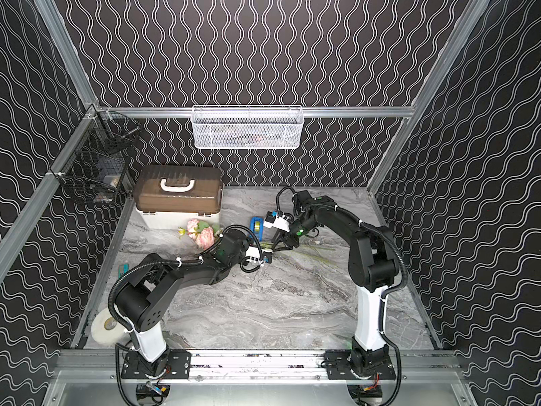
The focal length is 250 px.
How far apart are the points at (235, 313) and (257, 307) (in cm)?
7.9
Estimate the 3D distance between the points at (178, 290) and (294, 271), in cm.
56.6
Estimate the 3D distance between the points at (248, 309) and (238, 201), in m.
0.50
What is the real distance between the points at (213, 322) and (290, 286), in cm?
29.9
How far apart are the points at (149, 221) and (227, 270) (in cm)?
47.5
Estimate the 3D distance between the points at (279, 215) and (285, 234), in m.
0.07
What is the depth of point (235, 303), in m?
0.88
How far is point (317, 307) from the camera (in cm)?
87.2
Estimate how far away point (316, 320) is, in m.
0.84
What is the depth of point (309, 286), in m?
0.92
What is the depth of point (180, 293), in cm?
90.1
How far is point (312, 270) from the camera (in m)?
0.96
